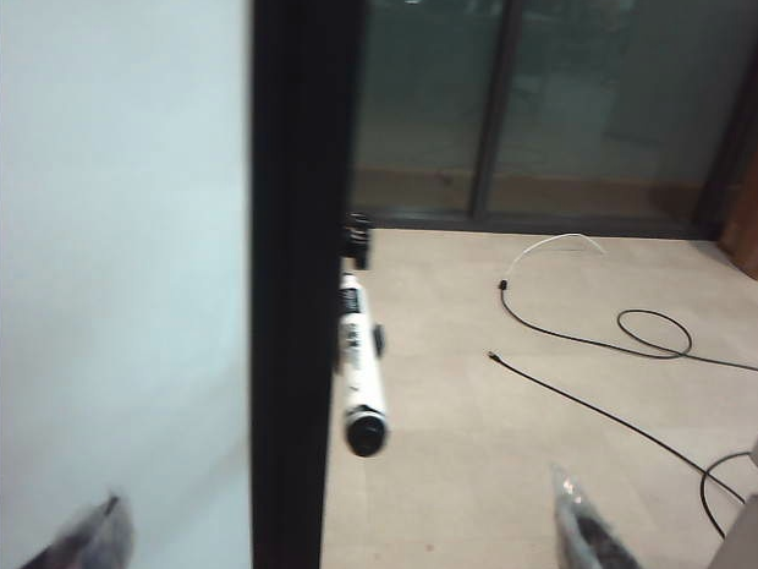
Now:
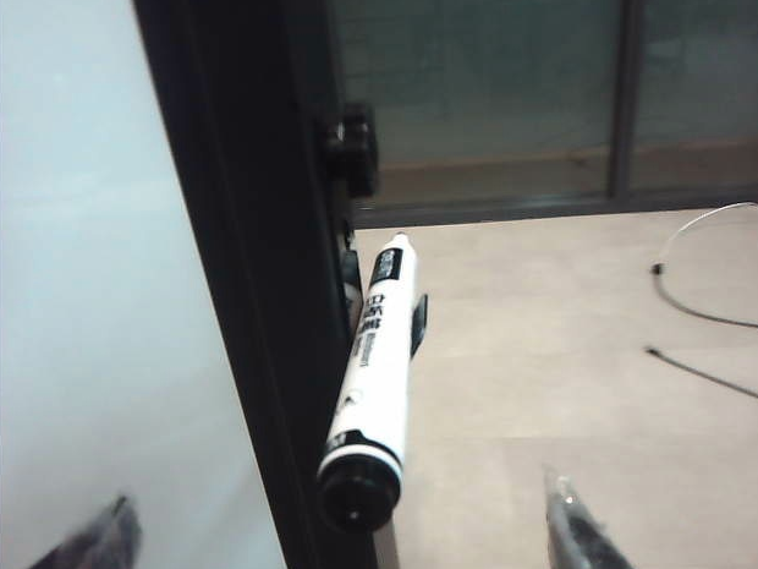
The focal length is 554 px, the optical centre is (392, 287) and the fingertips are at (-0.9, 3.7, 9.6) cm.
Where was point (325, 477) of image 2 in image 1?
[352, 428]
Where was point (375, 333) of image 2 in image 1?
[358, 349]
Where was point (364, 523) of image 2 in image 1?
[371, 452]
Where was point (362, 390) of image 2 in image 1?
[360, 383]
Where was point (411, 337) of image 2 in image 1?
[374, 351]
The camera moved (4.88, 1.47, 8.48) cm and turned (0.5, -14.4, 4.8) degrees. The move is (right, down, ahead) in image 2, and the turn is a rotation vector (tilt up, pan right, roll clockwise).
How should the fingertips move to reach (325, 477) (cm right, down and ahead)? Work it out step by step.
Match in image 1: (352, 428)
Lens distortion: small
With the camera's turn undone = (352, 428) rotated by (-0.5, 14.4, -4.8) degrees = (505, 433)
Disparity in x = 505 - 325 = 180 px
Pixels from centre = 505 - 392 = 113 px
Depth = (focal length * move right - pixels from centre * move ahead) / disparity = (554 * 4.88 - 113 * 8.48) / 180 = (2703.52 - 958.24) / 180 = 1745.28 / 180 = 9.7 cm
Right of the camera = (x - centre x) * depth / focal length = (325 - 392) * 9.7 / 554 = -1.2 cm
Down from the camera = (y - centre y) * depth / focal length = (477 - 287) * 9.7 / 554 = 3.3 cm
From the fingertips = (right, down, depth) - fingertips = (-1.2, 3.3, 9.7) - (-0.9, 3.7, 9.6) = (-0.3, -0.4, 0.1) cm
If I closed now, would that point be between the fingertips? yes
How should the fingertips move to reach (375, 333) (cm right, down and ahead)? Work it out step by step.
Match in image 1: (358, 349)
Lens distortion: small
With the camera's turn undone = (358, 349) rotated by (-0.5, 14.4, -4.8) degrees = (504, 352)
Disparity in x = 504 - 375 = 129 px
Pixels from centre = 504 - 392 = 112 px
Depth = (focal length * move right - pixels from centre * move ahead) / disparity = (554 * 4.88 - 112 * 8.48) / 129 = (2703.52 - 949.76) / 129 = 1753.76 / 129 = 13.6 cm
Right of the camera = (x - centre x) * depth / focal length = (375 - 392) * 13.6 / 554 = -0.4 cm
Down from the camera = (y - centre y) * depth / focal length = (333 - 287) * 13.6 / 554 = 1.1 cm
From the fingertips = (right, down, depth) - fingertips = (-0.4, 1.1, 13.6) - (-0.9, 3.7, 9.6) = (0.5, -2.6, 4.0) cm
If I closed now, would that point be between the fingertips? no
